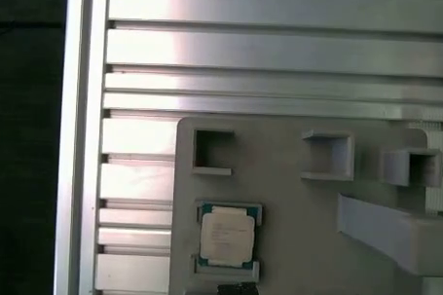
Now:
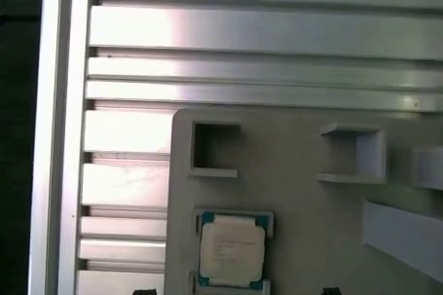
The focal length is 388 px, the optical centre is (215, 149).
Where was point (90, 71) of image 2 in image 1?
[106, 85]
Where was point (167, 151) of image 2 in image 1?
[173, 152]
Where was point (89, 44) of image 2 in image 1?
[105, 62]
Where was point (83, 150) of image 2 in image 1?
[101, 152]
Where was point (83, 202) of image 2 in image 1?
[101, 196]
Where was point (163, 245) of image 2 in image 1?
[168, 233]
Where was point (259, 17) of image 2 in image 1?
[251, 38]
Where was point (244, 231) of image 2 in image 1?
[237, 220]
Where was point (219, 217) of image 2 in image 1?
[216, 208]
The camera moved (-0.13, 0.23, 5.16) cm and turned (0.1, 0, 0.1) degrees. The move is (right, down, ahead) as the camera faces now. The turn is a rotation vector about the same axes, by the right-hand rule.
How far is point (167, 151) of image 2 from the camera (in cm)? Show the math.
Same point in image 1: (173, 152)
Lens distortion: small
With the camera's turn undone = (173, 152) rotated by (-0.1, 0, -0.1) degrees = (173, 153)
Parallax in x = 173 - 167 = 6 px, too small to triangulate
Estimated depth ≈ 28.8 cm
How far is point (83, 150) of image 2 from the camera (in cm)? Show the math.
Same point in image 1: (101, 152)
Lens distortion: small
With the camera's turn undone = (101, 152) rotated by (-0.1, 0, -0.1) degrees = (101, 153)
Parallax in x = 101 - 83 = 18 px
Pixels from centre = 101 - 215 = -114 px
Depth = (focal length · move right - pixels from centre · move ahead) / parallax = (388 · (-0.13) - (-114) · 5.16) / 18 = (-50.44 - (-588.24)) / 18 = 537.8 / 18 = 29.9 cm
